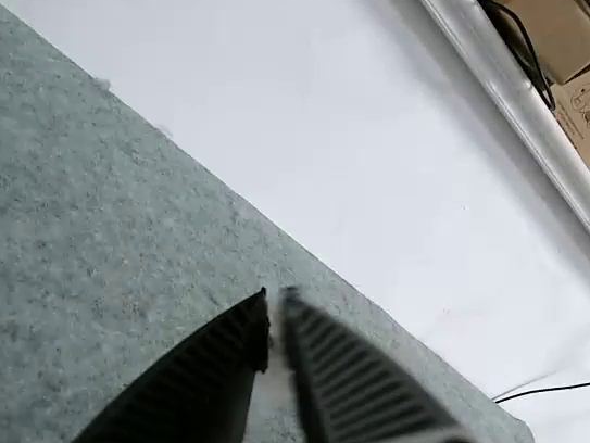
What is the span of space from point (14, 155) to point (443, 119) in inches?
13.95

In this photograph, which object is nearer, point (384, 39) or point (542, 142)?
point (384, 39)

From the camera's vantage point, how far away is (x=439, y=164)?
48.9 cm

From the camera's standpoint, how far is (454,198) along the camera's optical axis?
512mm

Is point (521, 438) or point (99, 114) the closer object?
point (99, 114)

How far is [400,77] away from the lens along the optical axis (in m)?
0.44

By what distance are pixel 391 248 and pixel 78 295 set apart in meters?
0.36

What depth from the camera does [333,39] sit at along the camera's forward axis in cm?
41.5

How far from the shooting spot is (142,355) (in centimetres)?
26.3

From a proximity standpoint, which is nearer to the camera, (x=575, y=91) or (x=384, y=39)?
(x=384, y=39)

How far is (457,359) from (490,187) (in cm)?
26.6

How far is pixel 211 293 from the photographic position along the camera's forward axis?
0.35 m

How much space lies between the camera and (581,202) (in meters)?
0.52

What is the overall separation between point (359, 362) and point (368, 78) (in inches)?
14.62

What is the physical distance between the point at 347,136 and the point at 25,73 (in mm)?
266

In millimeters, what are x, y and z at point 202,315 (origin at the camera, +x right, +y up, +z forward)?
(-61, -62, 323)

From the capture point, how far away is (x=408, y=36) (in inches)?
16.51

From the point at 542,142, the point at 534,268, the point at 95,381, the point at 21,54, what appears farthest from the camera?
the point at 534,268

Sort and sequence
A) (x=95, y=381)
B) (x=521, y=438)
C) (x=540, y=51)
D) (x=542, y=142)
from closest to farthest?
1. (x=95, y=381)
2. (x=540, y=51)
3. (x=542, y=142)
4. (x=521, y=438)

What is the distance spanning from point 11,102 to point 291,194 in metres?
0.26

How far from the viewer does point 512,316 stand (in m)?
0.62

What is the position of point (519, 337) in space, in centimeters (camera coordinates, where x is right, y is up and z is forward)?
(29.5, -15.2, 64.1)

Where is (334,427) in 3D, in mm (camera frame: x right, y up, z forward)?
(7, -36, 84)
